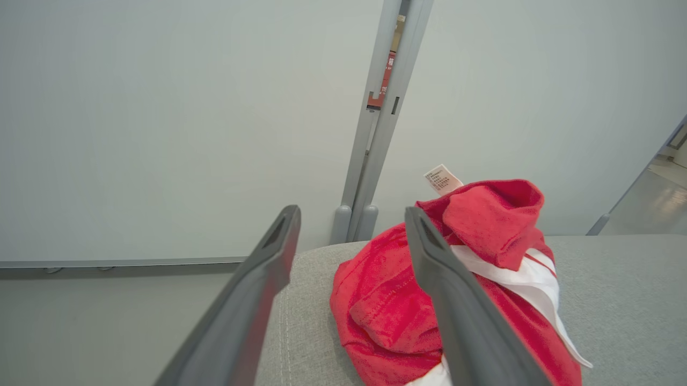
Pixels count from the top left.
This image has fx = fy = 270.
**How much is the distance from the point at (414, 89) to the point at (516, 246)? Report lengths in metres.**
0.417 metres

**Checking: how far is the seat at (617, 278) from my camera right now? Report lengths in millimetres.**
372 millimetres

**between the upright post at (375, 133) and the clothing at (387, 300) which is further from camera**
the upright post

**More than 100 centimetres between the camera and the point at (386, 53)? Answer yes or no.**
no

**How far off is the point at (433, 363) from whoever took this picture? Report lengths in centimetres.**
19.4 centimetres

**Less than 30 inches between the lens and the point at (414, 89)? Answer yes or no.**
yes

